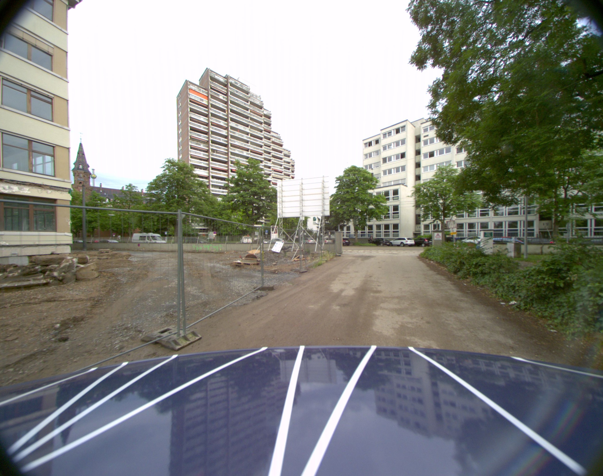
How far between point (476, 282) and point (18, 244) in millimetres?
26161

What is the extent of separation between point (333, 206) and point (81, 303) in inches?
1301

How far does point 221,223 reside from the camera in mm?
45881

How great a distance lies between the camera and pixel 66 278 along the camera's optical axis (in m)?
7.16

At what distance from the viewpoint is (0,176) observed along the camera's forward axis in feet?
45.6

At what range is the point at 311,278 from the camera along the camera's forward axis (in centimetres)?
888

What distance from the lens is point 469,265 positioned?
6.92 meters

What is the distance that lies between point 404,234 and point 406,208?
5.37 m

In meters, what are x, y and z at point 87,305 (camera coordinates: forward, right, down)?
(5.46, -5.54, 1.69)

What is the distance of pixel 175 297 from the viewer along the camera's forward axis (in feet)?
10.3

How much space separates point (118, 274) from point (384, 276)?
1253cm

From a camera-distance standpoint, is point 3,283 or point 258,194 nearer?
point 3,283

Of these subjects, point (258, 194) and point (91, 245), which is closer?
point (258, 194)

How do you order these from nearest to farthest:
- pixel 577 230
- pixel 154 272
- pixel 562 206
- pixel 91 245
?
pixel 154 272 → pixel 562 206 → pixel 91 245 → pixel 577 230

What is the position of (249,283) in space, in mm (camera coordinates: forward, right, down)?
(8401, -2129, 1694)

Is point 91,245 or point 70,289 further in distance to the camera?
point 91,245

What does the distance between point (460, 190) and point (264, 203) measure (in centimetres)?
2098

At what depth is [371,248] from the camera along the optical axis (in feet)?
93.5

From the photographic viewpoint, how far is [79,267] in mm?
8455

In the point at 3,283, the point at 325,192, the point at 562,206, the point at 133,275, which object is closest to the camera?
the point at 3,283

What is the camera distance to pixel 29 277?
22.6 feet

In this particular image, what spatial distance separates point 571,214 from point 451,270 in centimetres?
3899

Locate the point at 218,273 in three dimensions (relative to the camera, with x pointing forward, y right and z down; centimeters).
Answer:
(1049, -419, 166)
